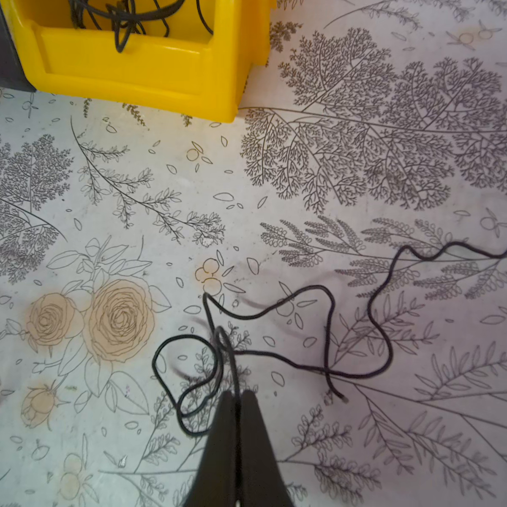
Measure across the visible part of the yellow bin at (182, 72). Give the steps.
Physical span ~ 13.2 cm
Edges: (20, 61), (266, 61)
Apparent span = 266 - 20 = 246 px
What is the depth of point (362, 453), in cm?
11.5
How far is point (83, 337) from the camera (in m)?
0.148
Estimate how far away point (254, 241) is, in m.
0.145
